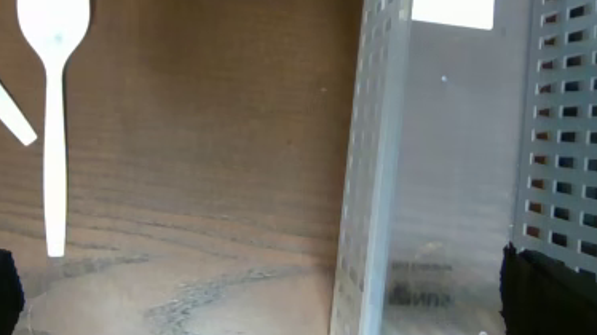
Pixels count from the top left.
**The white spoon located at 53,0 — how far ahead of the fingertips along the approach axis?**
~0.204 m

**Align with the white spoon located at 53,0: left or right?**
left

